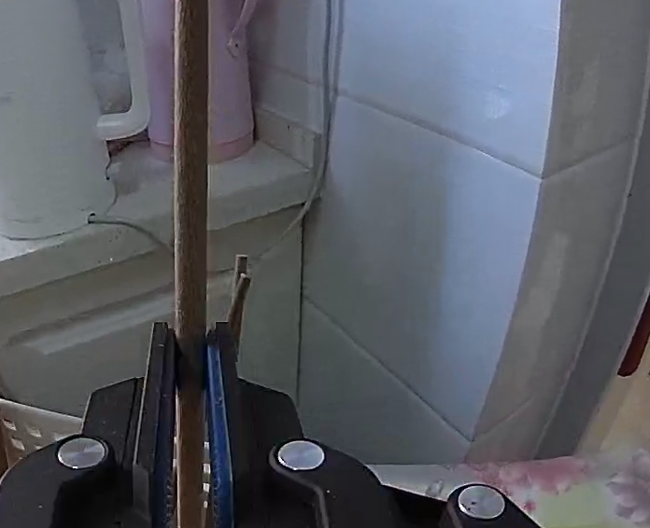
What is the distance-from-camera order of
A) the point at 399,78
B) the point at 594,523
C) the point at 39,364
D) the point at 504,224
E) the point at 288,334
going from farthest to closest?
the point at 288,334, the point at 39,364, the point at 399,78, the point at 504,224, the point at 594,523

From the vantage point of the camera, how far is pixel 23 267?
0.499m

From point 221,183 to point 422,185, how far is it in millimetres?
227

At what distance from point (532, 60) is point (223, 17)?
35.7 cm

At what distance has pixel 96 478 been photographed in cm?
7.4

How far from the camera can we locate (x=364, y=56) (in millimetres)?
541

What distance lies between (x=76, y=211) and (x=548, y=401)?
0.609 metres

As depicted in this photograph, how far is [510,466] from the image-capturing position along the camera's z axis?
1.448 feet

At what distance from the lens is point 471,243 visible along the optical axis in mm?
514

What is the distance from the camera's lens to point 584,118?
0.433m

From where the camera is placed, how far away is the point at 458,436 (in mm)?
608

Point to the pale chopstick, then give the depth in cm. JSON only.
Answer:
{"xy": [190, 128], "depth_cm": 10.5}

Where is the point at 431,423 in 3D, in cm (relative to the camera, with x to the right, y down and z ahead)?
(12.8, 18.2, 64.0)

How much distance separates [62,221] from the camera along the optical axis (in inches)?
20.63

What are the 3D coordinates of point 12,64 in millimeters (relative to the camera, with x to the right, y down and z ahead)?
(-270, -175, 430)

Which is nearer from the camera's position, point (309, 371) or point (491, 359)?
point (491, 359)

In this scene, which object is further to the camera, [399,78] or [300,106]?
[300,106]

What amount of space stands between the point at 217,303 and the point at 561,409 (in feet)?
1.576
